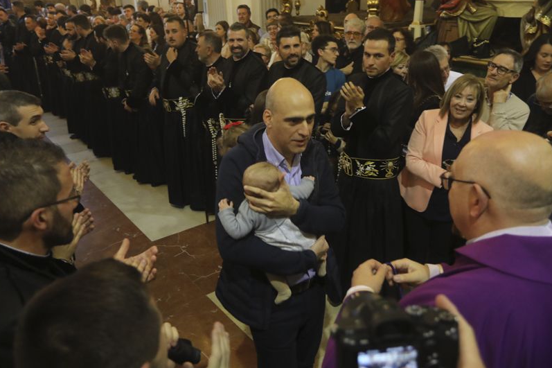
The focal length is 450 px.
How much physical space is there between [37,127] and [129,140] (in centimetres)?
333

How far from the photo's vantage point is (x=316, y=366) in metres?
3.10

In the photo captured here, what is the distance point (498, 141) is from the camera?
1.35 meters

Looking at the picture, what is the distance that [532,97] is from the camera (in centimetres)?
407

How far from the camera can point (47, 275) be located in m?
1.58

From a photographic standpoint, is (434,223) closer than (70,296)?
No

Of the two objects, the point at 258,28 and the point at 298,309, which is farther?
the point at 258,28

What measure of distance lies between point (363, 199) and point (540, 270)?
231 cm

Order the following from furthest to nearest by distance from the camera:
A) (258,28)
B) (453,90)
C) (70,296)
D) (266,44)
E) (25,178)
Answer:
(258,28)
(266,44)
(453,90)
(25,178)
(70,296)

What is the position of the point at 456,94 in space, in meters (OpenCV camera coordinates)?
(1.26, -0.62, 3.14)

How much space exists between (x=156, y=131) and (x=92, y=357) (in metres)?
5.01

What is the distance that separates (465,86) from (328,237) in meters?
1.51

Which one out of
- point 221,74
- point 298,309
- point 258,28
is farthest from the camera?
point 258,28

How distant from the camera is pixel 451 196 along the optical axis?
146cm

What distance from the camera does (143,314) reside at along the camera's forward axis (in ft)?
3.34

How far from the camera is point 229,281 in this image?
233 centimetres

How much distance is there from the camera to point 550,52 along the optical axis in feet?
14.8

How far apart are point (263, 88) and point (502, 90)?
222cm

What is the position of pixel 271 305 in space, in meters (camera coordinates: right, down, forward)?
(-0.02, 0.61, 2.24)

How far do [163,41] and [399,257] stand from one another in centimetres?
505

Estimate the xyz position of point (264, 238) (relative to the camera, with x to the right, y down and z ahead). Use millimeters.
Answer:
(-53, 262, 2189)

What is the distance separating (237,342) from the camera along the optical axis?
3257 mm

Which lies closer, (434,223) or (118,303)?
(118,303)
